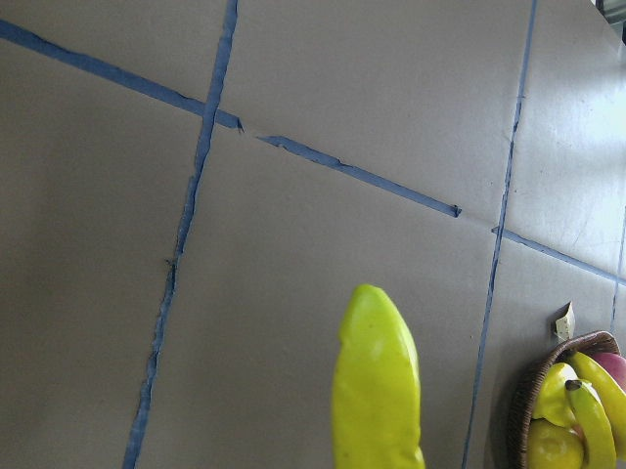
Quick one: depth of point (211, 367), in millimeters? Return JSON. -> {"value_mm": 334}
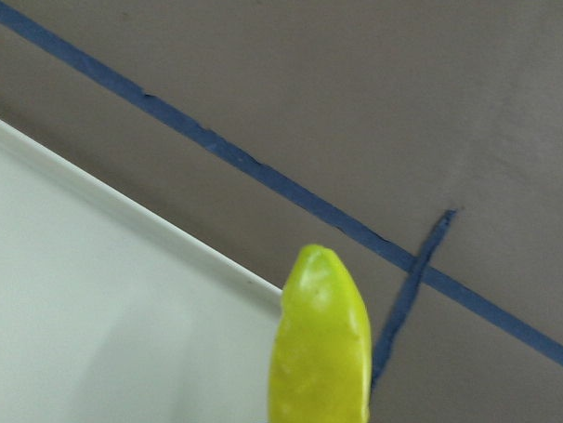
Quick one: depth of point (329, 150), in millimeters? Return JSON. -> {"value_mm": 232}
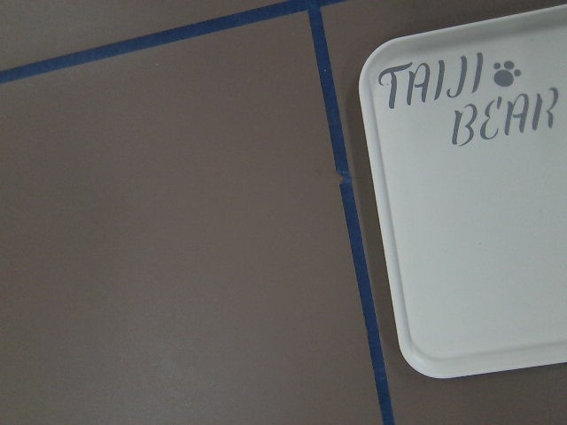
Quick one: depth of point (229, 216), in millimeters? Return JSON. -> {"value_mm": 343}
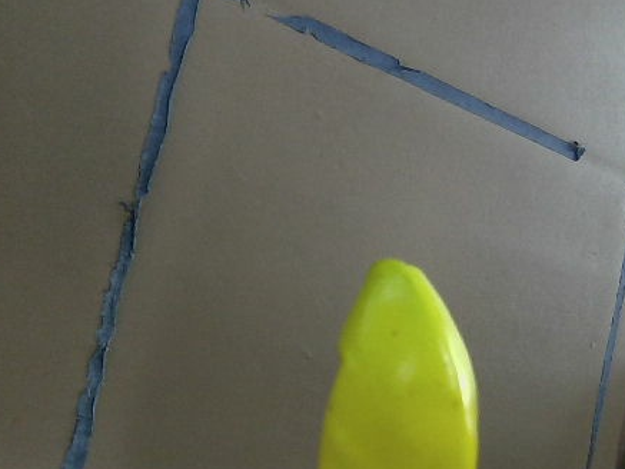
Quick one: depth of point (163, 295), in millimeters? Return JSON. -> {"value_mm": 307}
